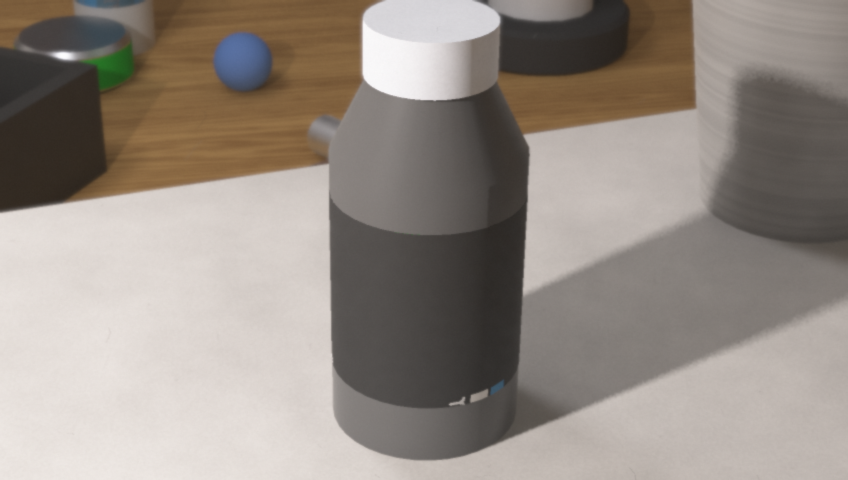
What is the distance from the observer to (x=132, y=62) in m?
1.13

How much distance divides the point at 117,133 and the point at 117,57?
0.265ft

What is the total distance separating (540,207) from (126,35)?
0.71 meters

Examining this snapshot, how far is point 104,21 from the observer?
1146mm

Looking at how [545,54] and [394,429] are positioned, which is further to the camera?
[545,54]

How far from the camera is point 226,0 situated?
1293 millimetres

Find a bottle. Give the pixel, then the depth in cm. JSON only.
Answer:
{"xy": [427, 236], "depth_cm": 33.3}

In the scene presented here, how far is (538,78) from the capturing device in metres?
1.15

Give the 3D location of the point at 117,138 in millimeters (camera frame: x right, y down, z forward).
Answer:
(-210, -69, 1047)

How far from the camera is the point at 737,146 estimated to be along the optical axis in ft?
1.49

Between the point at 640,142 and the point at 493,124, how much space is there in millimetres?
198

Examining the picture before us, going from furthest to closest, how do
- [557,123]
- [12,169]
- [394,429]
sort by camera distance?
[557,123]
[12,169]
[394,429]

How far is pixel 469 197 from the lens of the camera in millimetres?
331

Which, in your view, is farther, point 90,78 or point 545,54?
point 545,54

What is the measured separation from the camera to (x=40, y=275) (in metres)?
0.44

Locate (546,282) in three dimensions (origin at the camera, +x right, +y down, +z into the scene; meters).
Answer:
(0.035, 0.012, 0.437)

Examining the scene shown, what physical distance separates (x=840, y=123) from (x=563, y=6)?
737 mm

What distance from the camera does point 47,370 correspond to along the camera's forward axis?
15.50 inches
